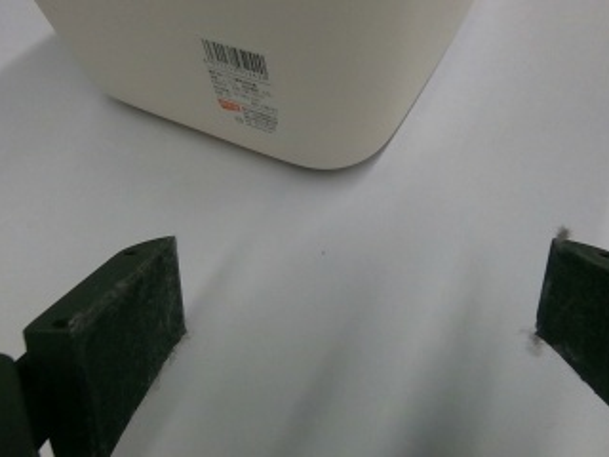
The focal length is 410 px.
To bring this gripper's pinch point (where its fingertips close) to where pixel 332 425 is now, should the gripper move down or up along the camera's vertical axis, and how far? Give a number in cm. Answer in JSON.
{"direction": "down", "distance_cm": 5.5}

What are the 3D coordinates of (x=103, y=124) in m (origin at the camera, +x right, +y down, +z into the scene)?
(-0.104, -0.054, 0.219)

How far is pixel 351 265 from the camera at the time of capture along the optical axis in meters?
0.159

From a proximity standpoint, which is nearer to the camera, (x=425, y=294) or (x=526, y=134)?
(x=425, y=294)

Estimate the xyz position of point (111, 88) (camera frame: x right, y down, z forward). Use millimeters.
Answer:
(-91, -66, 199)

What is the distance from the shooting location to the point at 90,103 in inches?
9.01

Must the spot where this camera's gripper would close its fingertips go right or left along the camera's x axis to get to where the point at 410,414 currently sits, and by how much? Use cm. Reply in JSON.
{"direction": "right", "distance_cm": 1.9}

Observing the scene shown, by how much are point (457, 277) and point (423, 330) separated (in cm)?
2.5

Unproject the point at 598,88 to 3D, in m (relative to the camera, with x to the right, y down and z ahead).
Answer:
(0.147, -0.070, 0.198)

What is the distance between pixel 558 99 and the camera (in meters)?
0.196

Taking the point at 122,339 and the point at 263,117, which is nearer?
the point at 122,339

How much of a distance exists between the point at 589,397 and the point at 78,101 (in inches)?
10.54

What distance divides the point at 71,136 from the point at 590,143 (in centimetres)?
25.2

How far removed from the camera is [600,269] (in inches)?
3.13

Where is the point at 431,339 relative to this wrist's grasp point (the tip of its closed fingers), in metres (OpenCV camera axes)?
(0.029, 0.031, 0.028)

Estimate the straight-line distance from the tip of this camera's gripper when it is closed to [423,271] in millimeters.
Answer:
52

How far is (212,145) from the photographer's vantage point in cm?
20.2

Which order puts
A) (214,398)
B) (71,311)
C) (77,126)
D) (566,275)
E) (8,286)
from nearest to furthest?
(71,311), (566,275), (214,398), (8,286), (77,126)

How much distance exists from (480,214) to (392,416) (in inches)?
3.42

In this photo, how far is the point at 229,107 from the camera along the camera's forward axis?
0.161 metres

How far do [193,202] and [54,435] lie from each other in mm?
127

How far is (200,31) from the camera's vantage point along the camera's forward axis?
0.134 metres

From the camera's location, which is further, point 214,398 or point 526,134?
point 526,134

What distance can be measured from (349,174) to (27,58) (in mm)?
218

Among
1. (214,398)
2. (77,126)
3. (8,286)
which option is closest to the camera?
(214,398)

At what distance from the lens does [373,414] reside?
130mm

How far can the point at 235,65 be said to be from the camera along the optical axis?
0.457 ft
